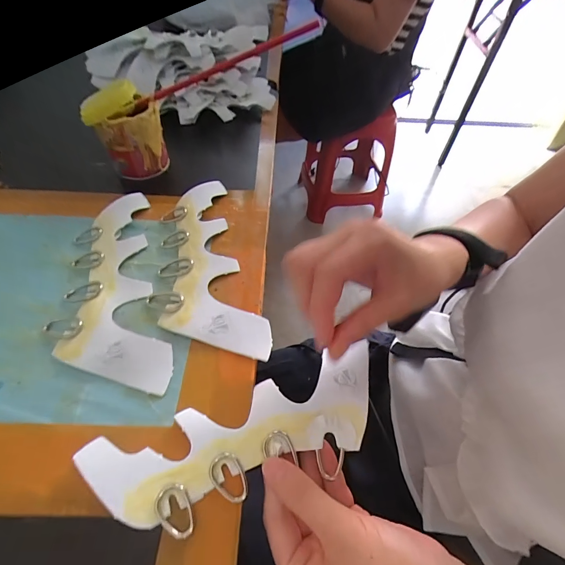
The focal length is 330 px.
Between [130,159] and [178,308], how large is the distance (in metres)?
0.20

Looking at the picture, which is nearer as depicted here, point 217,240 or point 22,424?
point 22,424

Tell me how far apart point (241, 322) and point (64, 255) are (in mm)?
187

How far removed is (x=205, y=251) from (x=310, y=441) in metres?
0.19

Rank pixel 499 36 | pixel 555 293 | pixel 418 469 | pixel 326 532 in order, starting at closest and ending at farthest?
pixel 326 532, pixel 555 293, pixel 418 469, pixel 499 36

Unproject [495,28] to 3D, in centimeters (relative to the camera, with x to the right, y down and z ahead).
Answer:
(93.7, -111.7, 145.1)

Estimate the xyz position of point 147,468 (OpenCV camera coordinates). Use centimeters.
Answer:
(-8.6, 11.8, 20.9)

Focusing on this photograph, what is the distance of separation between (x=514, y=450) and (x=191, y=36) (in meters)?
0.57

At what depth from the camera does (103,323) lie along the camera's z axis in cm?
26.7

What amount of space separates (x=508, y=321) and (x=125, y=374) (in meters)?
0.29

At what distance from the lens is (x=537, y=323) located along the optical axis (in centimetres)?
22.9

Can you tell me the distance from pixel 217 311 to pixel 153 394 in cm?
7.9

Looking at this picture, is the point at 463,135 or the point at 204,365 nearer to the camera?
the point at 204,365

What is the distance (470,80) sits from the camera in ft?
6.25

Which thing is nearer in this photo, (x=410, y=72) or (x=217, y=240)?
(x=217, y=240)

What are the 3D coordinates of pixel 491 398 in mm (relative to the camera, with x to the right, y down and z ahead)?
(174, 96, 274)

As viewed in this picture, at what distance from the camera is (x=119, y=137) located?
341 millimetres

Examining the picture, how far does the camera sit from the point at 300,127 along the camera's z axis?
3.692 ft

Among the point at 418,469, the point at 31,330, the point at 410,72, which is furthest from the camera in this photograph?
the point at 410,72

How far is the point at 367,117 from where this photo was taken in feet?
3.80

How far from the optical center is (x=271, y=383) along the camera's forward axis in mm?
253

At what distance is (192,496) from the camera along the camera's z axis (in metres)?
0.20

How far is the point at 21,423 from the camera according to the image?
225 millimetres
